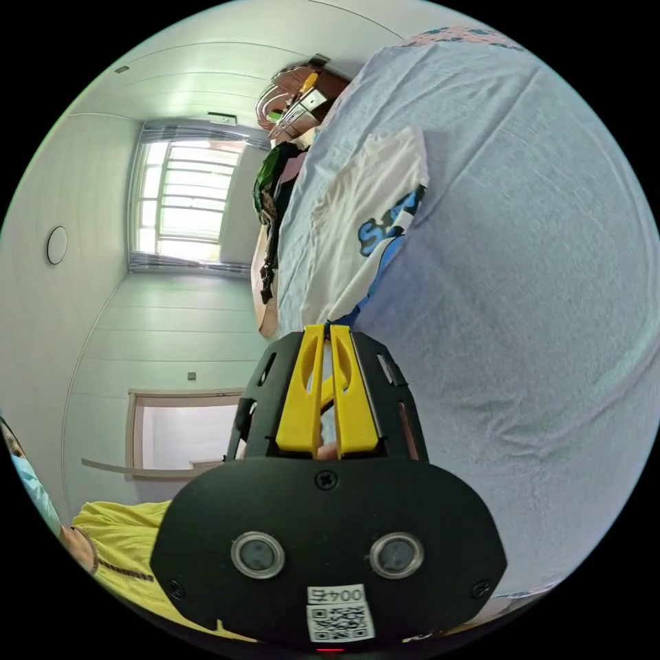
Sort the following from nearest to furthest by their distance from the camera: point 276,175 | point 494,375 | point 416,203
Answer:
point 494,375 < point 416,203 < point 276,175

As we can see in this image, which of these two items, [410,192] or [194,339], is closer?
[410,192]

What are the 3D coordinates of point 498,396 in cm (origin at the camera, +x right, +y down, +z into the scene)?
(16.8, 6.2, 14.3)

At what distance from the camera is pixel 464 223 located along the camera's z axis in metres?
0.164

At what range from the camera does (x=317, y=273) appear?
16.49 inches

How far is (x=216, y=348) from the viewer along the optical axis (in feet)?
8.324

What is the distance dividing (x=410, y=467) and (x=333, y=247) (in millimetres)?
400

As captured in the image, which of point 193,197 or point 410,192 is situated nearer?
point 410,192

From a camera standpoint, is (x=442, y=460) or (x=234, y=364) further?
(x=234, y=364)

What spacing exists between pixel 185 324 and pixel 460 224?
3.362 metres

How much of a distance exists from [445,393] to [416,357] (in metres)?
0.057

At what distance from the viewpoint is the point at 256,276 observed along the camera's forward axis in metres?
2.538

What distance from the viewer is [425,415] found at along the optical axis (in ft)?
0.713

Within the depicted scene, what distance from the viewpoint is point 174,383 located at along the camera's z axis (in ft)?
6.341

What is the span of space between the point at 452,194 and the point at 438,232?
56 mm

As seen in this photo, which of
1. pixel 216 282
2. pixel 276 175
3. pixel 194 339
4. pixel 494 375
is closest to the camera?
pixel 494 375

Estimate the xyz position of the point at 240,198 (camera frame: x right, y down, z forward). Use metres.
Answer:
(-1.562, -2.322, 2.565)

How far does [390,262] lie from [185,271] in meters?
4.194

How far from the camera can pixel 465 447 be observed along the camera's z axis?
16.5cm

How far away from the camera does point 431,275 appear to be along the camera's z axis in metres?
0.208

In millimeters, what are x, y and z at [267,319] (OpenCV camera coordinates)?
(-711, -171, 2028)

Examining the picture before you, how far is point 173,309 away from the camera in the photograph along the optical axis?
250.7 cm

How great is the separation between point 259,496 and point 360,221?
370mm
